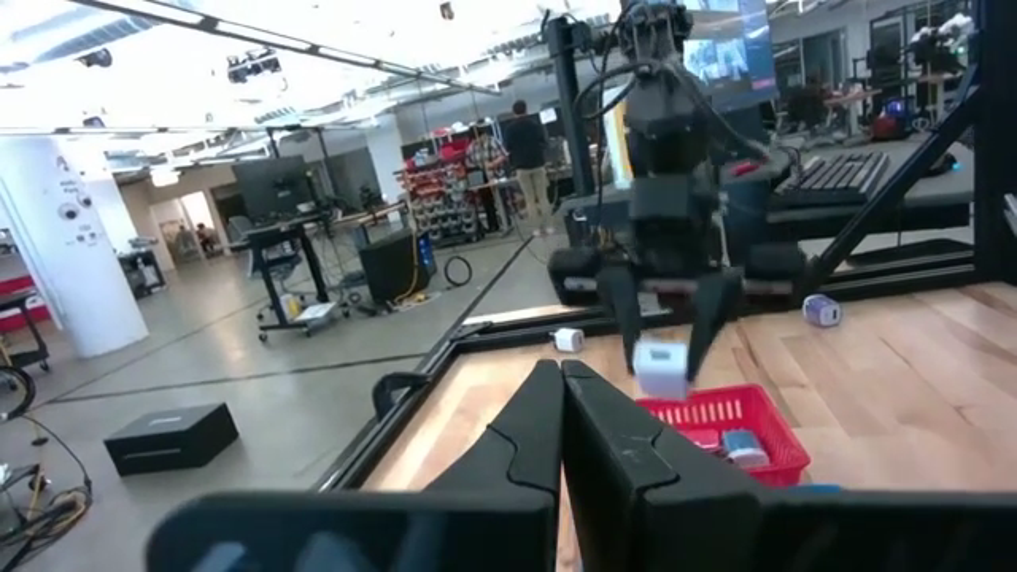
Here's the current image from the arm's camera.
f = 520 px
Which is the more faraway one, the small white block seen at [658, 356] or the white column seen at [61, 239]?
The white column
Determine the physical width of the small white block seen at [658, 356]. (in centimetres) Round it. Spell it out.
Three centimetres
